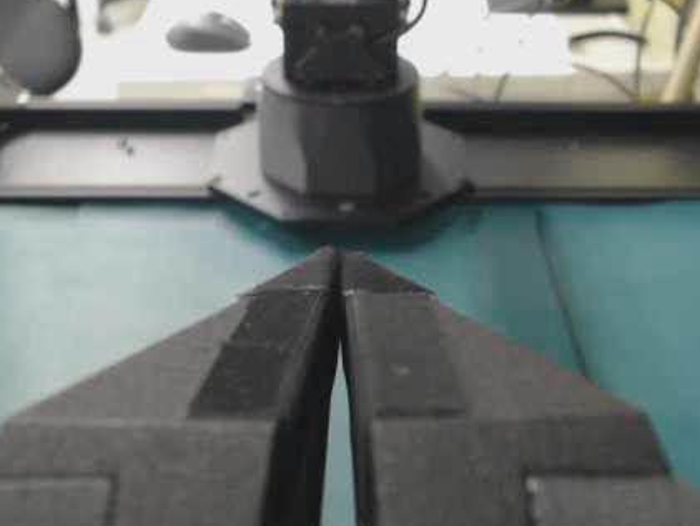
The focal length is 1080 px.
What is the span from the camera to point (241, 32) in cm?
146.1

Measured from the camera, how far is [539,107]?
926mm

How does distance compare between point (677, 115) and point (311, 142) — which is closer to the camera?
point (311, 142)

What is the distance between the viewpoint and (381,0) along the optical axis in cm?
70.4

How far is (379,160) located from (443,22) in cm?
83.6

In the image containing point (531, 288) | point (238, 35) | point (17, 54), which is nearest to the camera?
point (531, 288)

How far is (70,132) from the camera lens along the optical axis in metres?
0.95

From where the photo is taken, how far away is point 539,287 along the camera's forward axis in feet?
2.33

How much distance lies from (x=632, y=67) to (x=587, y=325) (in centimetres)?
91.0

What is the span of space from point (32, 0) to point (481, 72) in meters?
1.00

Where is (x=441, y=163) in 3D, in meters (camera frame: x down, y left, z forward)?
(-0.077, -0.071, 0.838)

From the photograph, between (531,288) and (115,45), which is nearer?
(531,288)

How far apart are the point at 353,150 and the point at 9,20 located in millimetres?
1342

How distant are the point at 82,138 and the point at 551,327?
0.47 m

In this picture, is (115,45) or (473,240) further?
(115,45)

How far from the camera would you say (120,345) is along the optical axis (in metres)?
0.66

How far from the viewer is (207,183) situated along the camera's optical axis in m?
0.83

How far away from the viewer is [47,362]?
2.122 feet

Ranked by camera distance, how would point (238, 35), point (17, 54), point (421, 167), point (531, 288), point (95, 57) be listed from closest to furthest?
point (531, 288) < point (421, 167) < point (238, 35) < point (17, 54) < point (95, 57)

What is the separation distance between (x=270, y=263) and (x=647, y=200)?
290 mm

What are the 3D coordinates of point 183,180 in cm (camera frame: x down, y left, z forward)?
(-6.6, 13.3, 86.3)

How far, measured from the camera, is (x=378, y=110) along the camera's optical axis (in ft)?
2.47

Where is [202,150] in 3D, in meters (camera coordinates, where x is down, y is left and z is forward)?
(-0.095, 0.125, 0.914)
